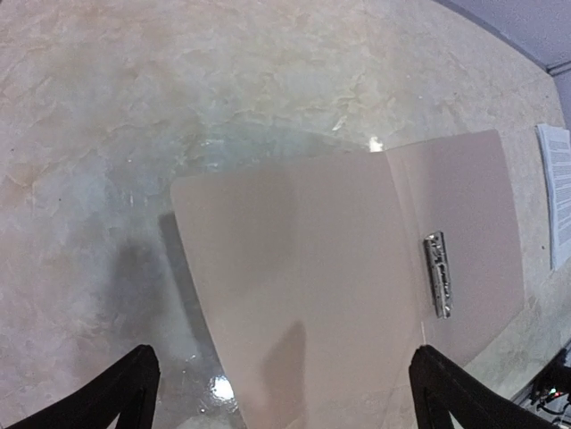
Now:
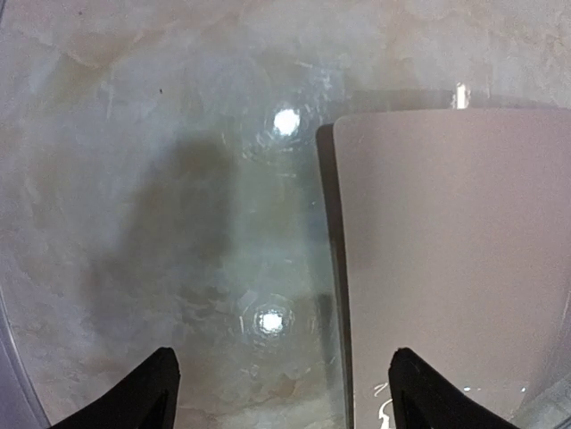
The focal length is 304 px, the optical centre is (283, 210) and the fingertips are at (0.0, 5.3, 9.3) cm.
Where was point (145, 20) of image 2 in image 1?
[49, 155]
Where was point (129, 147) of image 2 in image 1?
[46, 234]
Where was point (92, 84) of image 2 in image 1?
[23, 195]
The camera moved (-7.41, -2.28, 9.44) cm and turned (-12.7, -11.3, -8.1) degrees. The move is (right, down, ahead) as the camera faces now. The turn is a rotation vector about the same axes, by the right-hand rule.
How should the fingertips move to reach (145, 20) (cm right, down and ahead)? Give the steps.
Same point in image 1: (49, 155)
Lens distortion: too large to triangulate
Depth ~ 11.5 cm
Right of the camera ~ -6.5 cm
Down from the camera ~ -9.0 cm
From the fingertips = (right, down, depth) - fingertips = (-6.5, -9.0, 11.5) - (0.0, 5.3, 9.3) = (-6.5, -14.3, 2.2) cm
Between the fingers? no
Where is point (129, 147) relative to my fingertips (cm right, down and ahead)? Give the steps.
Same point in image 1: (46, 234)
Lens distortion: too large to triangulate
Depth ~ 12.5 cm
Right of the camera ~ -7.0 cm
Down from the camera ~ -2.9 cm
From the fingertips = (right, down, depth) - fingertips = (-7.0, -2.9, 12.5) - (0.0, 5.3, 9.3) = (-7.0, -8.2, 3.2) cm
Between the fingers? no
